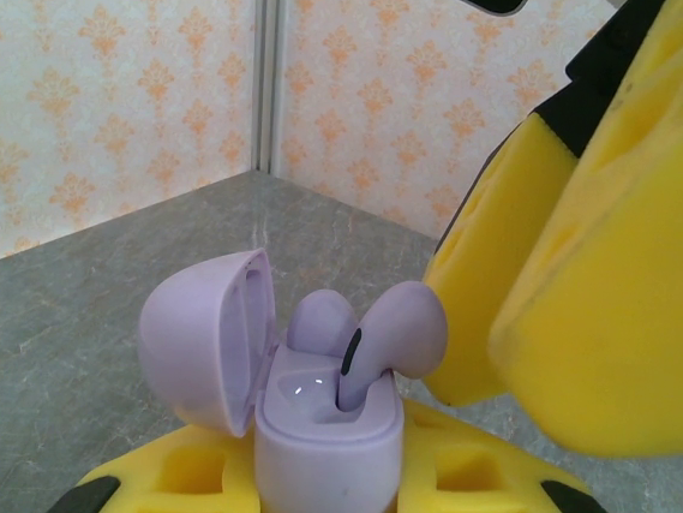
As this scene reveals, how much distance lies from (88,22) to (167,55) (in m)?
0.116

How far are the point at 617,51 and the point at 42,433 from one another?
1.315ft

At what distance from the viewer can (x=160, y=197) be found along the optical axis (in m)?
0.700

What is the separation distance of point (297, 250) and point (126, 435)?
1.023ft

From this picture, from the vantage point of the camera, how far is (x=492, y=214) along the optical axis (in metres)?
0.097

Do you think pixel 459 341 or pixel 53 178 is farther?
pixel 53 178

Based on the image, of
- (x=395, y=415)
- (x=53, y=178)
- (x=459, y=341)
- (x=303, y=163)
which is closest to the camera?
(x=395, y=415)

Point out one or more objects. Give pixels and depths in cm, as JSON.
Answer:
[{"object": "lavender charging case", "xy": [328, 442], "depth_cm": 5.8}]

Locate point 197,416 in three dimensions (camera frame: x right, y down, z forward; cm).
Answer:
(-2.0, 2.3, 6.6)

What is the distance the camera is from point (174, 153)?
696mm

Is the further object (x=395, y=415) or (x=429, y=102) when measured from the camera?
(x=429, y=102)

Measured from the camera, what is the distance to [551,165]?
0.098 m

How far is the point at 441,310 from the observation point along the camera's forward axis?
0.076 metres

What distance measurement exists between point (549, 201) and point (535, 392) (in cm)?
6.1

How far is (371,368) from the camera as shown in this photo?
7.2 cm

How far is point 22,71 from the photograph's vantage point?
0.483 m

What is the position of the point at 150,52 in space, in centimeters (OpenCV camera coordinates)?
(-25.0, -26.7, 60.2)

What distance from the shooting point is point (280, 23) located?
73.0cm
